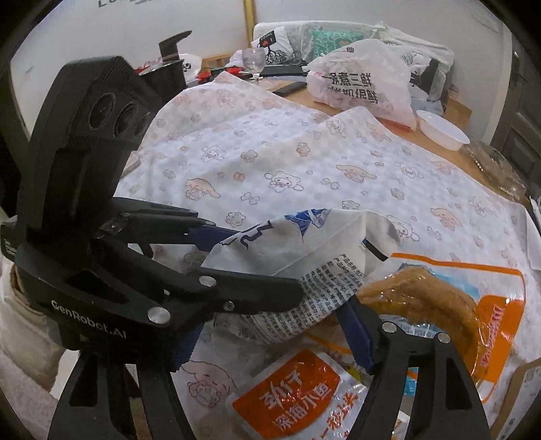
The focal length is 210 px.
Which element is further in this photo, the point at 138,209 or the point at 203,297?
the point at 138,209

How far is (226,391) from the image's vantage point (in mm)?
107

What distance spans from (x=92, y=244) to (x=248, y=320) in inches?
3.51

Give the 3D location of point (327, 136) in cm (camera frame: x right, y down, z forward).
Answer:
(8.0, -12.8, 25.8)

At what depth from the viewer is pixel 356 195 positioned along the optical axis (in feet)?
0.692

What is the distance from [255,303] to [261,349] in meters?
0.065

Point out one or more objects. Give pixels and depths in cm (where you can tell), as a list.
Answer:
- wine glass [254,61]
- orange fish-snack packet [298,396]: 8.8 cm
- brown snack [440,298]: 8.1 cm

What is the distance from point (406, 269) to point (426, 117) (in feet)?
1.393

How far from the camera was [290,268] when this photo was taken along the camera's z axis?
10.0cm

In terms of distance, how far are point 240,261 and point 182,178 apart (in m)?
0.176

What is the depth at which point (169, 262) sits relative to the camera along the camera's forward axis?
6.69 inches

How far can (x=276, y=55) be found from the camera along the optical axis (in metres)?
1.320

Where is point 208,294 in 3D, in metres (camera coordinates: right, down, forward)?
(-0.023, 0.024, 0.073)

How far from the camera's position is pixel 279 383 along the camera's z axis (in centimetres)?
9.5

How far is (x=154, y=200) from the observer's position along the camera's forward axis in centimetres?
21.3

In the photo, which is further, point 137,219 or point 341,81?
point 341,81

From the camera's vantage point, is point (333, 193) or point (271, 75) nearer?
point (333, 193)

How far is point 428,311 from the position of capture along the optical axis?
84mm
